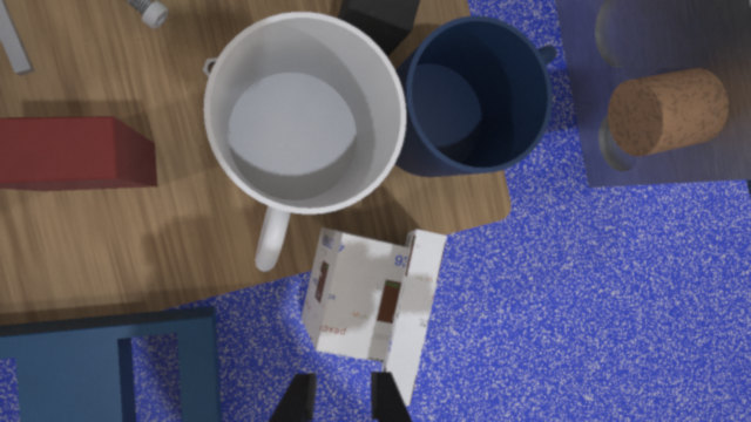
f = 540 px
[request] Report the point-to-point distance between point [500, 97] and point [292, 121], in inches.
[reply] 5.3
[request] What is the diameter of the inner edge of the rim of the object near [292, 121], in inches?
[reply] 3.6
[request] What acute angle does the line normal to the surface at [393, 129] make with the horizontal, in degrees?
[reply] 2
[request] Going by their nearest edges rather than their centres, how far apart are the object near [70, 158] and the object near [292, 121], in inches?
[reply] 1.4
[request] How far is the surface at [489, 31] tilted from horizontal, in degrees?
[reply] 89
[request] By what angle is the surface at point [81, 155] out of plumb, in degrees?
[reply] 90
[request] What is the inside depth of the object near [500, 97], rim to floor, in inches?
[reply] 3.2
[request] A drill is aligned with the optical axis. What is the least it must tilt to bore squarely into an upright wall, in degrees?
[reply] 77
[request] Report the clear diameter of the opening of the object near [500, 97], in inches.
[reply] 3.1
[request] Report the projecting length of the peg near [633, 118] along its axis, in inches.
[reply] 1.6
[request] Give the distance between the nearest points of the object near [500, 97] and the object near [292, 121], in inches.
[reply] 0.2
